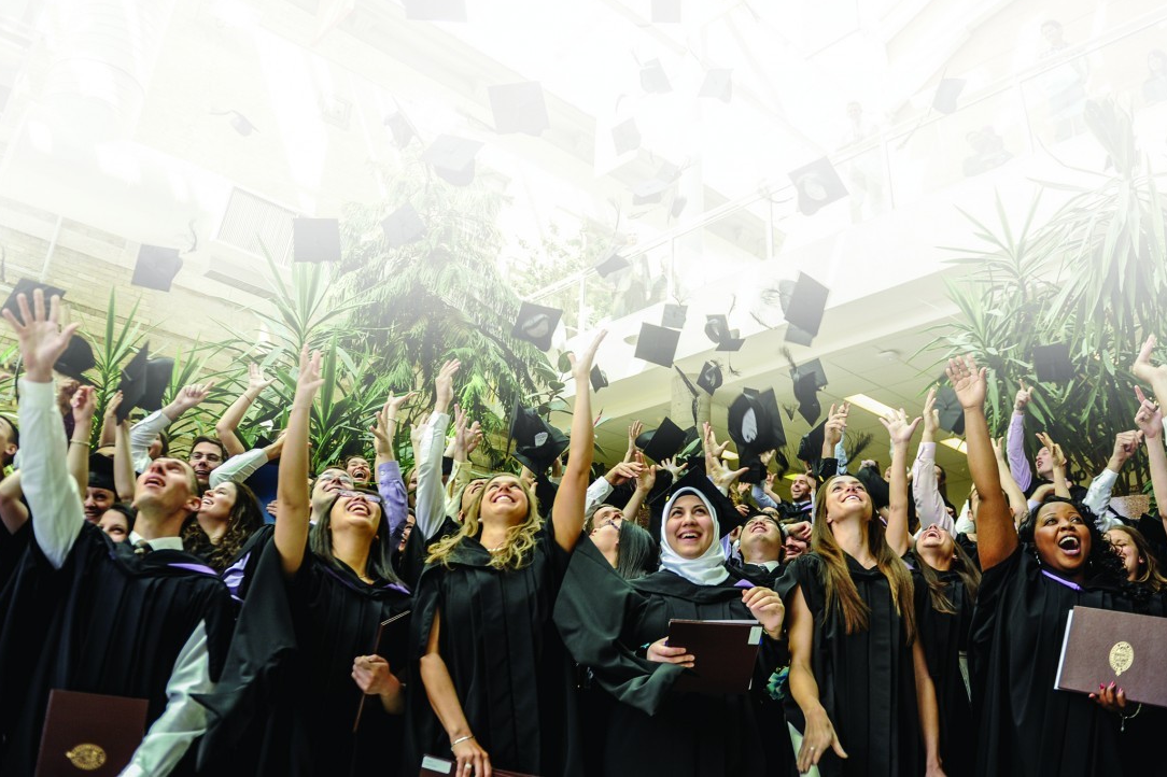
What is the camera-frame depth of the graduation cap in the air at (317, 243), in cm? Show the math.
Edge pixels: (293, 240), (341, 240)
True span across the line of sight ≈ 23.3 cm
Span in pixels = 341 - 293 = 48 px
Focal length ≈ 970 px
Depth = focal length · true span / span in pixels = 970 · 23.3 / 48 = 470.9 cm
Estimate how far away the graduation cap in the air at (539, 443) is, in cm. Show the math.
Edge pixels: (515, 407), (566, 449)
True span across the line of sight ≈ 26.6 cm
Span in pixels = √((566 - 515)² + (449 - 407)²) = 66 px
Depth = focal length · true span / span in pixels = 970 · 26.6 / 66 = 390.9 cm
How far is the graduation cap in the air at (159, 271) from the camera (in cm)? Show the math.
Edge pixels: (136, 260), (180, 270)
True span across the line of sight ≈ 21.8 cm
Span in pixels = √((180 - 136)² + (270 - 260)²) = 45 px
Depth = focal length · true span / span in pixels = 970 · 21.8 / 45 = 469.9 cm
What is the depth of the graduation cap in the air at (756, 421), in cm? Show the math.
Edge pixels: (756, 389), (756, 454)
True span across the line of sight ≈ 30.8 cm
Span in pixels = 454 - 389 = 65 px
Depth = focal length · true span / span in pixels = 970 · 30.8 / 65 = 459.6 cm
